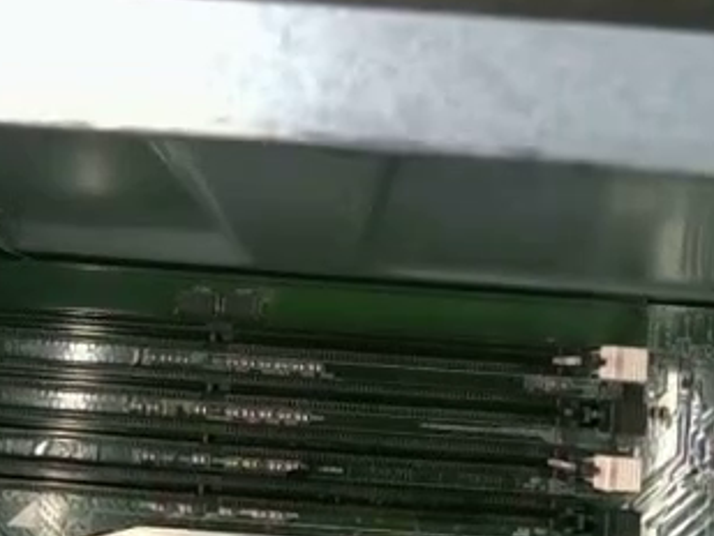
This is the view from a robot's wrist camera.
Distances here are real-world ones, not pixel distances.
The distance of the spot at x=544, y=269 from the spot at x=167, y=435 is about 8.2 centimeters.
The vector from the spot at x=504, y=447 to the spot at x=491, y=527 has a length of 1.7 centimeters.
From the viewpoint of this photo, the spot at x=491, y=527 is 18.5 centimeters away.
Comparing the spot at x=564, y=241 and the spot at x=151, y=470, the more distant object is the spot at x=151, y=470.
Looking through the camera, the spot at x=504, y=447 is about 18.5 centimeters away.
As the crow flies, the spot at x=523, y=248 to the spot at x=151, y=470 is 8.8 centimeters.
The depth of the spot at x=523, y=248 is 15.1 centimeters.
